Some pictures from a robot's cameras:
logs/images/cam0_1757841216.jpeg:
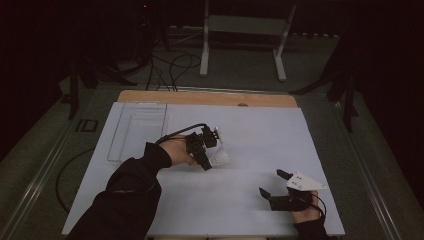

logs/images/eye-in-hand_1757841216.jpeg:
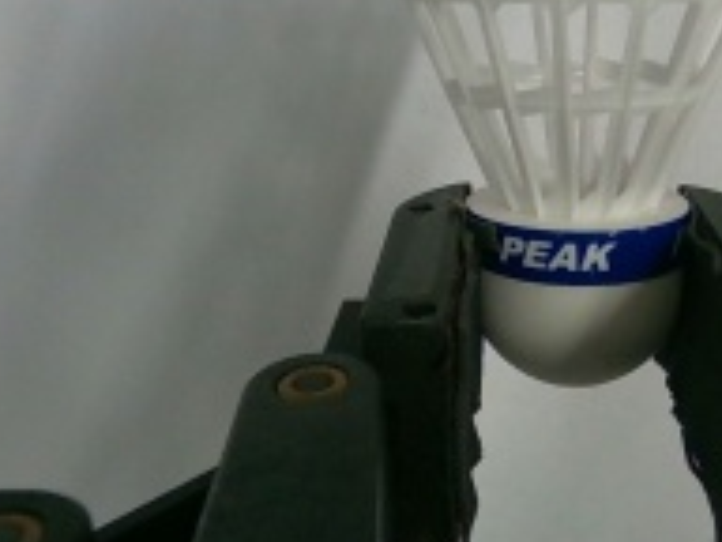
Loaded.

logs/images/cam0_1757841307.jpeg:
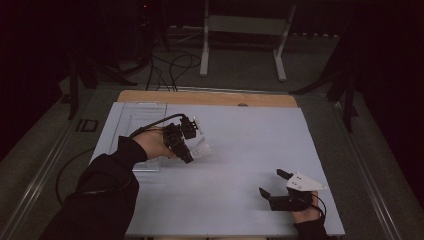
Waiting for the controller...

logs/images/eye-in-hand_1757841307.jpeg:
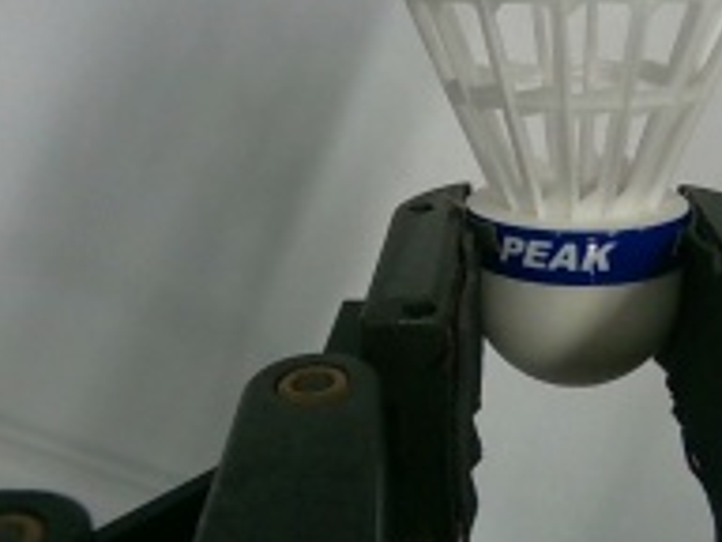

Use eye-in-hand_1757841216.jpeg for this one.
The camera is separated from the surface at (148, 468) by 0.195 m.
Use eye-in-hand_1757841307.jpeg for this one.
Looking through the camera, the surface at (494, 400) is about 0.229 m away.
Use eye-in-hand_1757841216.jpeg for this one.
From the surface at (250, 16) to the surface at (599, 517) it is 0.142 m.
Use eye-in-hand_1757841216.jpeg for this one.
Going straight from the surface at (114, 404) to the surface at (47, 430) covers 0.015 m.
